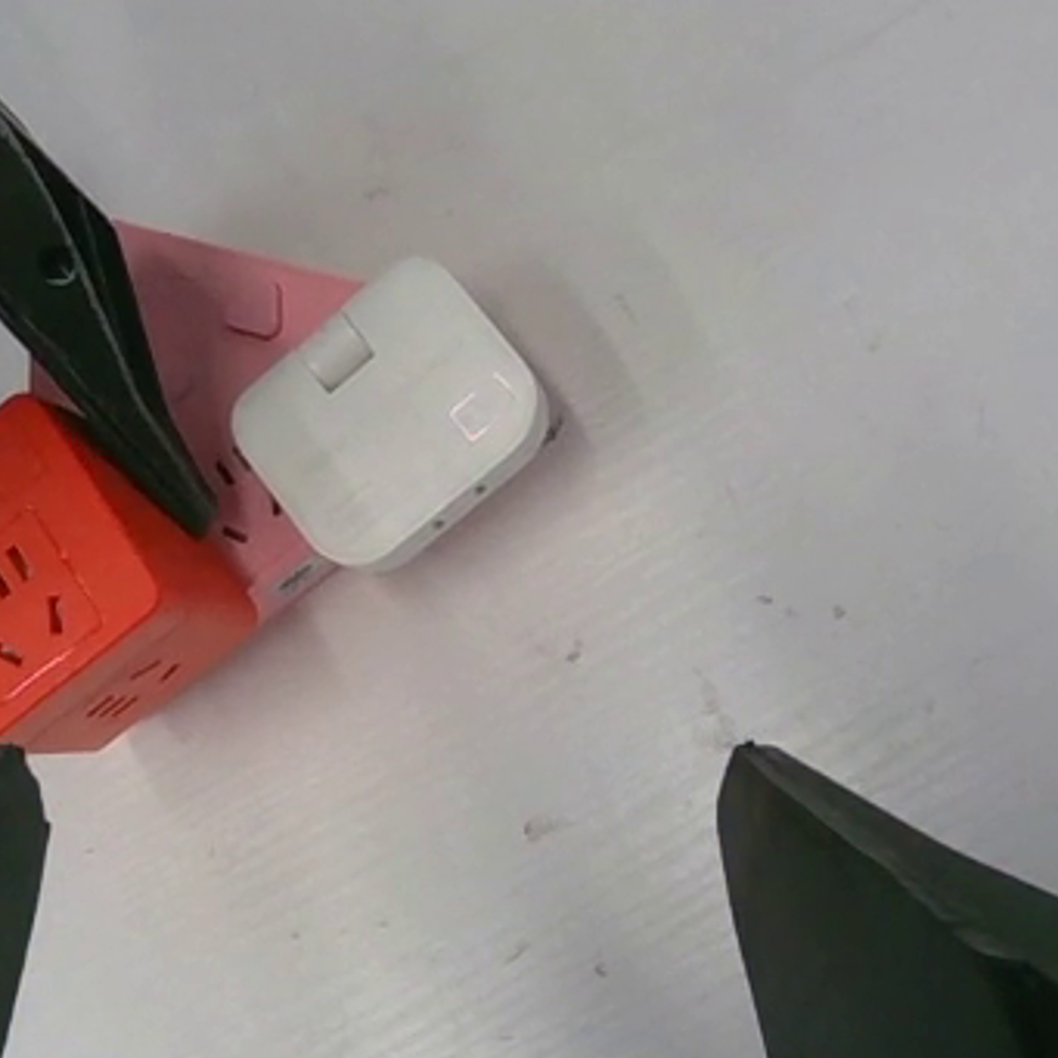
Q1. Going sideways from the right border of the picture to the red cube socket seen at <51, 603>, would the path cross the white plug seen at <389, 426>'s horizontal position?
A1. yes

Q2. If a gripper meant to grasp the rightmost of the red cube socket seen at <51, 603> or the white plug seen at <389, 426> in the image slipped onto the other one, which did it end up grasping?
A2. the red cube socket

